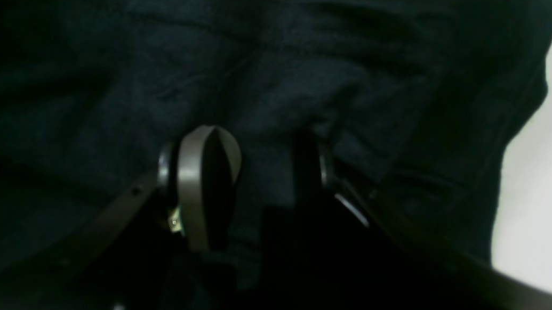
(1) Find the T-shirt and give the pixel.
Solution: [122, 74]
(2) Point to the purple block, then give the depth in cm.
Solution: Not visible
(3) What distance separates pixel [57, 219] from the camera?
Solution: Around 11.8 centimeters
